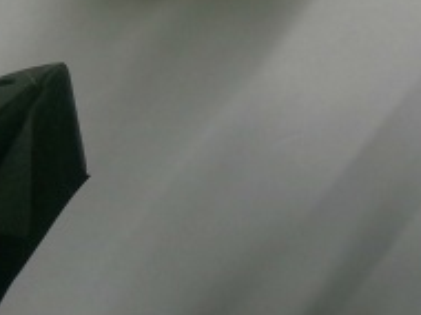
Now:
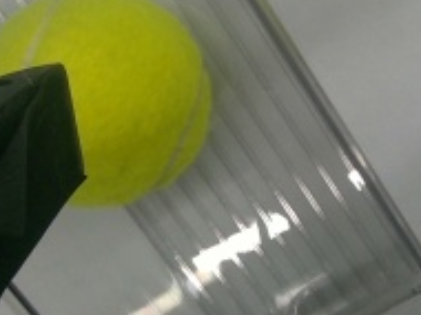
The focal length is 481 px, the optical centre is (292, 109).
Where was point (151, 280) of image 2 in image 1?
out of view
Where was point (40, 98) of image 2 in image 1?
on the gripper
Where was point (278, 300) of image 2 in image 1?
out of view
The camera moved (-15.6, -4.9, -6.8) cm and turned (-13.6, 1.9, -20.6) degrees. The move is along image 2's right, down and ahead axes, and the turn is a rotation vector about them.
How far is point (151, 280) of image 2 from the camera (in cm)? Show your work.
In image 1: out of view, so can't triangulate
Estimated depth ~ 20.2 cm
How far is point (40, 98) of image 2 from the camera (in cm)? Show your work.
In image 1: it moves with the camera, so can't triangulate
Estimated depth ~ 7.7 cm
